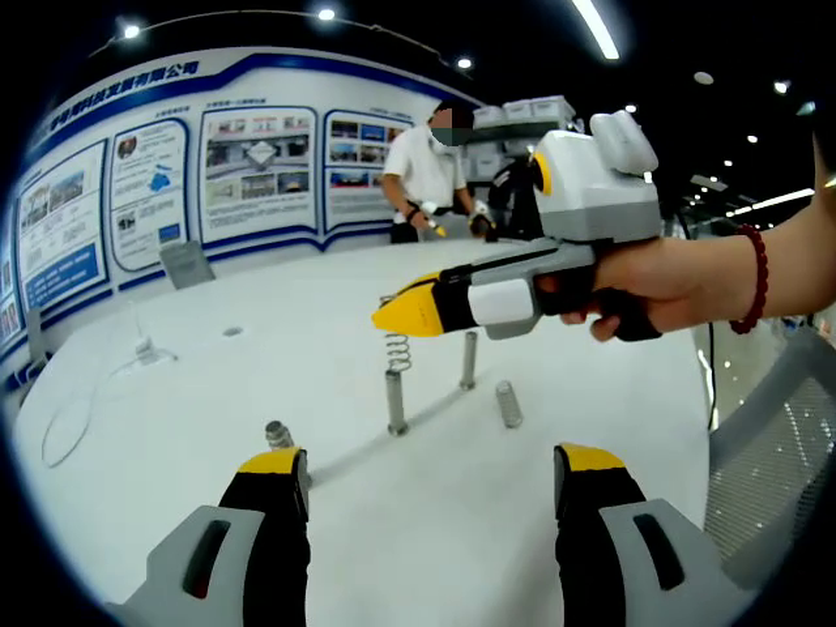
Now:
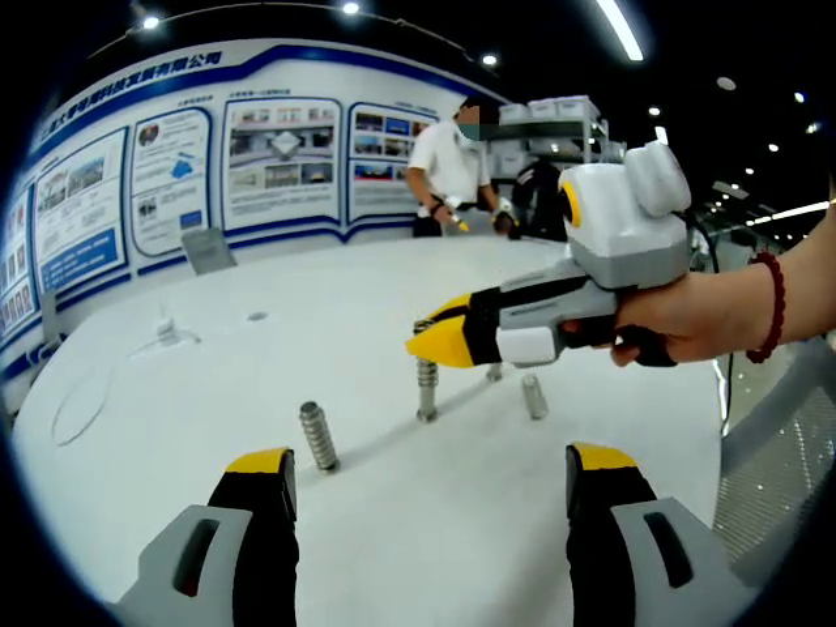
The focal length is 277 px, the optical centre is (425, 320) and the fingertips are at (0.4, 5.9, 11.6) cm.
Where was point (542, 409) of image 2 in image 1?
[517, 417]
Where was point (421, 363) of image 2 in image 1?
[388, 380]
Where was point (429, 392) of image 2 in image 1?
[398, 406]
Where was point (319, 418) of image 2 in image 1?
[285, 437]
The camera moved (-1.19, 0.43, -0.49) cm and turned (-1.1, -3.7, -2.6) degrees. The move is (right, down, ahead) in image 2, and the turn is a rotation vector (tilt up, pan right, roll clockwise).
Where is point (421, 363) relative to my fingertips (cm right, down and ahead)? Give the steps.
Same point in image 1: (388, 380)
Lens distortion: small
With the camera's turn undone = (388, 380) rotated by (1.1, 3.7, 2.6) degrees = (404, 373)
Disparity in x = 404 − 421 = -17 px
Pixels from centre = 404 − 425 = -21 px
Depth = (focal length × move right − pixels from centre × move ahead) / disparity = (277 × (-1.19) − (-21) × (-0.49)) / (-17) = (-329.63 − 10.29) / (-17) = -339.92 / (-17) = 20.0 cm
Right of the camera = (x − centre x) × depth / focal length = (421 − 425) × 20.0 / 277 = -0.3 cm
Down from the camera = (y − centre y) × depth / focal length = (363 − 320) × 20.0 / 277 = 3.1 cm
Offset = (right, down, depth) − fingertips = (-0.3, 3.1, 20.0) − (0.4, 5.9, 11.6) = (-0.7, -2.8, 8.4) cm
Would closing now pinch that exact spot? no
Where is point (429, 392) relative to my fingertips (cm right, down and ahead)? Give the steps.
Same point in image 1: (398, 406)
Lens distortion: small
With the camera's turn undone = (398, 406) rotated by (1.1, 3.7, 2.6) degrees = (412, 399)
Disparity in x = 412 − 429 = -17 px
Pixels from centre = 412 − 425 = -13 px
Depth = (focal length × move right − pixels from centre × move ahead) / disparity = (277 × (-1.19) − (-13) × (-0.49)) / (-17) = (-329.63 − 6.37) / (-17) = -336 / (-17) = 19.8 cm
Right of the camera ≈ 0.2 cm
Down from the camera ≈ 5.3 cm
Offset = (right, down, depth) − fingertips = (0.2, 5.3, 19.8) − (0.4, 5.9, 11.6) = (-0.2, -0.6, 8.2) cm
Would closing now pinch that exact spot? no
